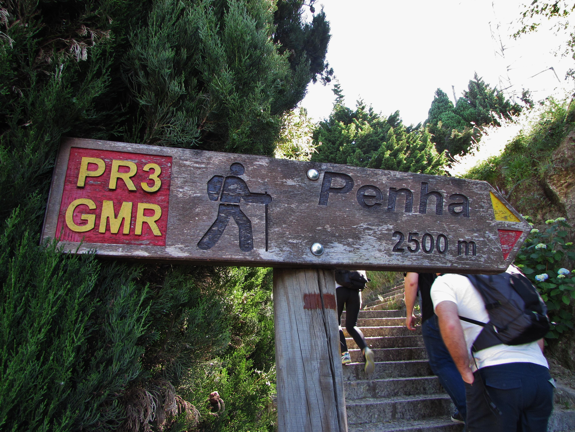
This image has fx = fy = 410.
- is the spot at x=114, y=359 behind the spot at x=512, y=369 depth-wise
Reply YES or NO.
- NO
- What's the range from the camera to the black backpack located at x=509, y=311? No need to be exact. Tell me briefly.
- Approximately 6 feet.
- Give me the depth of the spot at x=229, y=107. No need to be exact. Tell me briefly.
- Somewhere near 7 feet.
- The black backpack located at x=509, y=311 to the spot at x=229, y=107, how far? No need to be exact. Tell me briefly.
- About 5 feet apart.
